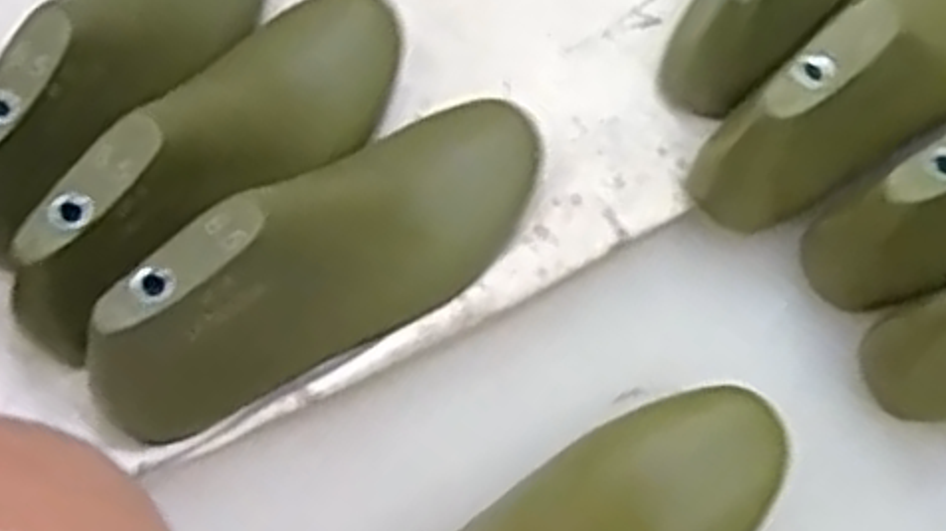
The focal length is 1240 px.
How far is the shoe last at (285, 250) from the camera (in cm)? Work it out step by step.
Edges: (90, 380), (539, 145)
True size ≈ 21.9 cm
Size in the image = √((539 − 90)² + (380 − 145)²) = 507 px
Distance = focal length × true size / size in the image = 1240 × 21.9 / 507 = 53.6 cm
